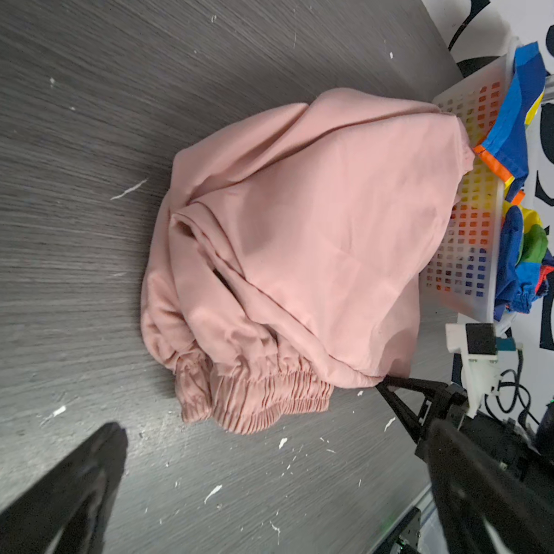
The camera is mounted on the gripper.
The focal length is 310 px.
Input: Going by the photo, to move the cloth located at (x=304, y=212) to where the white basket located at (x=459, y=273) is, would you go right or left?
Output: right
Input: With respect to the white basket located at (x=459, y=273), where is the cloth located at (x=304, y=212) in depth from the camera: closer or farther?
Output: closer
